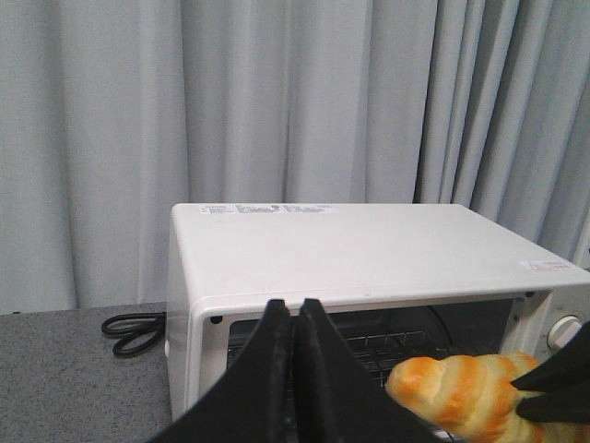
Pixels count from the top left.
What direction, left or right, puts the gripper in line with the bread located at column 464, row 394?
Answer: right
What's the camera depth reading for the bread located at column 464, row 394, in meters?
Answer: 0.270
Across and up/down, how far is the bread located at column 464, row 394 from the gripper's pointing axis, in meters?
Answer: right: 0.101, then down: 0.128
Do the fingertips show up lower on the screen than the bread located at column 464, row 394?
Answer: no
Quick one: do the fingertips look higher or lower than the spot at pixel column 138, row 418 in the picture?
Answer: higher
